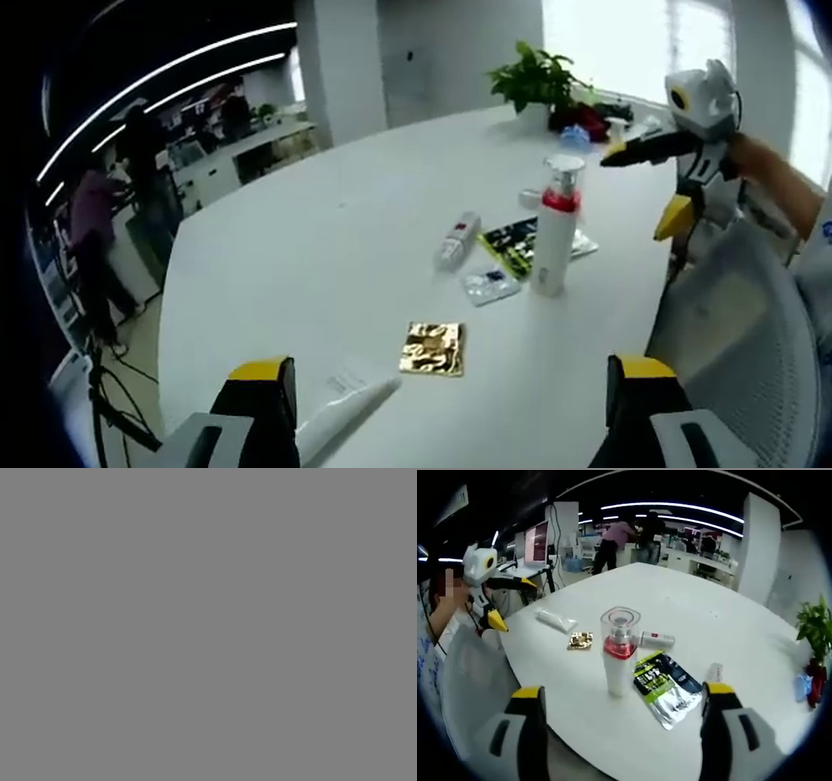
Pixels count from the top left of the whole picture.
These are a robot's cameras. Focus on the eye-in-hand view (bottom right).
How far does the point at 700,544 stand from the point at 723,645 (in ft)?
13.395

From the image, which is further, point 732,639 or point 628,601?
point 628,601

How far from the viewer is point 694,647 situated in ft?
1.084

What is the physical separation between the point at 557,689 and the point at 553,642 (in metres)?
0.146

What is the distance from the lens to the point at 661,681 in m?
0.249

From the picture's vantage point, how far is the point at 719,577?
2.408m

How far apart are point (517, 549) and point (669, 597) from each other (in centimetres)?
429.4

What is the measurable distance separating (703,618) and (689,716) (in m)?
0.363

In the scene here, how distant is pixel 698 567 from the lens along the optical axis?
99.03 inches

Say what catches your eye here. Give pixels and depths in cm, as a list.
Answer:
- small tube (655,639): 32.0 cm
- dark sachet (667,687): 23.9 cm
- tall pump bottle (619,654): 15.7 cm

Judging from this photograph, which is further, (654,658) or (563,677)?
(654,658)

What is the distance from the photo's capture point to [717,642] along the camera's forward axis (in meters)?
0.341

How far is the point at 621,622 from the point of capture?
0.470 feet

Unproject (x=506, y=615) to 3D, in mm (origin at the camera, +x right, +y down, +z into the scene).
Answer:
(-1547, -123, 1309)

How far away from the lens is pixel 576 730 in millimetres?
170

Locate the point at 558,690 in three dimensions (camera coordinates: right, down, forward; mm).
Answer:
(-131, 134, 230)

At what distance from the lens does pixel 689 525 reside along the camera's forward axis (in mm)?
3403

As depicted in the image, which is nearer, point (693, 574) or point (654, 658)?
point (654, 658)
